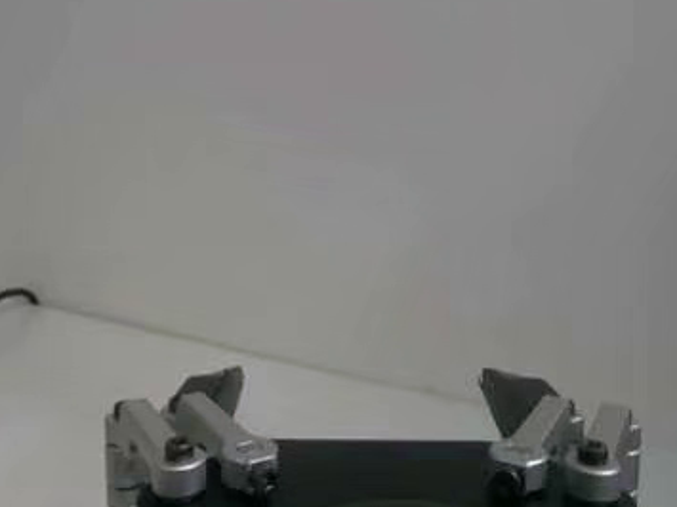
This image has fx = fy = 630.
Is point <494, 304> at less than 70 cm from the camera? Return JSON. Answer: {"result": true}
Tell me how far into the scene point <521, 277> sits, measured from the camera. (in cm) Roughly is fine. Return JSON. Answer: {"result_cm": 51}
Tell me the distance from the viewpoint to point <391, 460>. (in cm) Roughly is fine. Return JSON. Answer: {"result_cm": 16}
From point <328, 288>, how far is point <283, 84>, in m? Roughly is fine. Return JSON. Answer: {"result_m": 0.18}
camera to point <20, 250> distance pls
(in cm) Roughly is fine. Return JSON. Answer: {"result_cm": 61}
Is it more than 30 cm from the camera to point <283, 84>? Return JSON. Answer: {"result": true}
